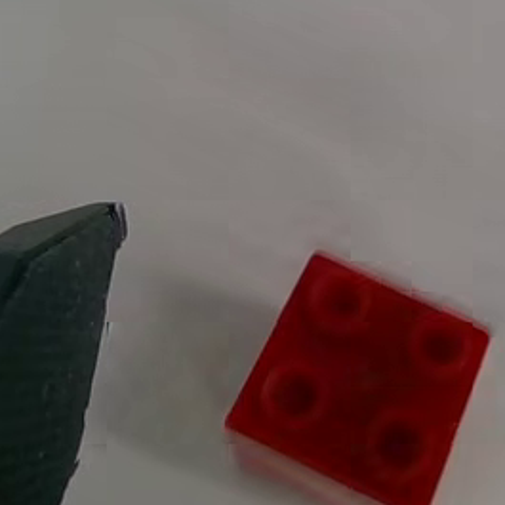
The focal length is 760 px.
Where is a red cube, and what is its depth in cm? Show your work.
Position in the image: (361, 387)
Edges: (312, 495), (413, 292)
Size in the image = sqrt((413 - 312)^2 + (495 - 292)^2) = 227 px
Actual size ≈ 3.6 cm
Depth = focal length * actual size / size in the image = 760 * 3.6 / 227 = 12.1 cm
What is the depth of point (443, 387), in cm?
11.4
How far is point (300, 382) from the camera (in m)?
0.12
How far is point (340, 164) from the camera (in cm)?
16.1
